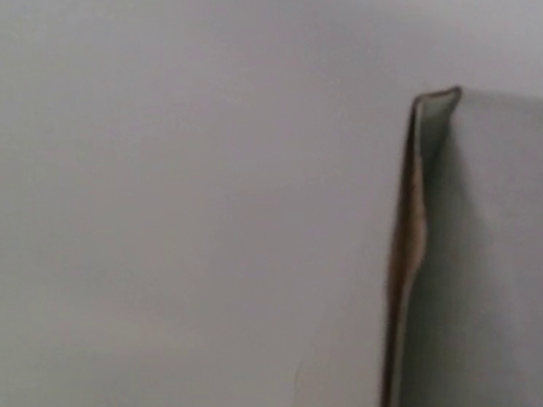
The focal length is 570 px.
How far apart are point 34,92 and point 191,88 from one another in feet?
0.200

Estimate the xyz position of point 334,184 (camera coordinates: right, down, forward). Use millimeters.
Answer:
(28, -8, 252)

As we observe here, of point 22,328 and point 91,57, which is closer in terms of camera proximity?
point 22,328

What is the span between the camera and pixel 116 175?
0.219 metres

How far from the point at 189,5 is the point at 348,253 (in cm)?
12.7

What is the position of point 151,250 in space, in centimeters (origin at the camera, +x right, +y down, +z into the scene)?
(-4.5, 1.8, 21.4)

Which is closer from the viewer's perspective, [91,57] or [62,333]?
[62,333]

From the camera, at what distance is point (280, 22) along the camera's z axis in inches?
10.61

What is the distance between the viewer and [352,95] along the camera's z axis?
271 mm

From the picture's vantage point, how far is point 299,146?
0.252 meters

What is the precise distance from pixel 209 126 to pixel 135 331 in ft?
0.292

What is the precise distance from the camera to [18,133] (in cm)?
21.1

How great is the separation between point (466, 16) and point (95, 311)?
24.5 centimetres

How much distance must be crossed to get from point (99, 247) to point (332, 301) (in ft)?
0.305

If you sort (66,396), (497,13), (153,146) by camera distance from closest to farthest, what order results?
(66,396), (153,146), (497,13)

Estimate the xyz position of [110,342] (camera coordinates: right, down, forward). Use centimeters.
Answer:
(-5.7, 4.9, 19.9)

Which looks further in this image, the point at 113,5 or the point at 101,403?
the point at 113,5

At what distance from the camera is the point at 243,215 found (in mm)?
232

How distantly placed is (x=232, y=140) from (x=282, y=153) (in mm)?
22

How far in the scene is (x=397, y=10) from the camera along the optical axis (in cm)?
29.8

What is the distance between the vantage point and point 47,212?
0.206 m

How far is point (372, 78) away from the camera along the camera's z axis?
0.279m

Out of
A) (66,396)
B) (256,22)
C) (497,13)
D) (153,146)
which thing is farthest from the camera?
(497,13)
